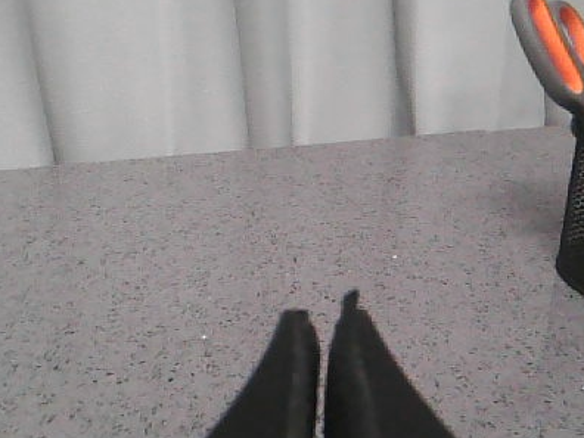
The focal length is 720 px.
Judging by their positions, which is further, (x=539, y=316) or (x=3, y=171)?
(x=3, y=171)

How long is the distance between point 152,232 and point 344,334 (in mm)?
412

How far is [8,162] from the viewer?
59.7 cm

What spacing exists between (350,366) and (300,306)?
33.3 cm

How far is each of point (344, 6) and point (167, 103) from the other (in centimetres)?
16.7

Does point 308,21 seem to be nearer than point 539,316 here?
No

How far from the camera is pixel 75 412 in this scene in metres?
0.35

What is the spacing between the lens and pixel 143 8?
567 mm

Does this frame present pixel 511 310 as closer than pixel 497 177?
Yes

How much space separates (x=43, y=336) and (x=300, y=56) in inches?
12.36

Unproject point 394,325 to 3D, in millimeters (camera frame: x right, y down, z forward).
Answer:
(57, 59, 408)

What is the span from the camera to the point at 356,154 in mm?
621

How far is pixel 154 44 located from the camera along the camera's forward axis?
22.60 inches

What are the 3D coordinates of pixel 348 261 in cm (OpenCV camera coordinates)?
(3.6, 2.7, 46.6)

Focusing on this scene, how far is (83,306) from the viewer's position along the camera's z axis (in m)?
0.43

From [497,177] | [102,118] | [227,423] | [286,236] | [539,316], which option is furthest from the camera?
[102,118]

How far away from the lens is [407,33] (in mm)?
634

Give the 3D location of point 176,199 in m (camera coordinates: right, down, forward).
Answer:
(-0.086, -0.015, 0.546)

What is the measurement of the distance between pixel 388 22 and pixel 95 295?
0.35 metres

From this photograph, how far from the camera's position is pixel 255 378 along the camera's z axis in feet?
0.30

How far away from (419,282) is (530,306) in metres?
0.07

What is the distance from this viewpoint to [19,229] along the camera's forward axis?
1.667ft

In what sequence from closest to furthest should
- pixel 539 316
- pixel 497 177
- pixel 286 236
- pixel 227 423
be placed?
1. pixel 227 423
2. pixel 539 316
3. pixel 286 236
4. pixel 497 177
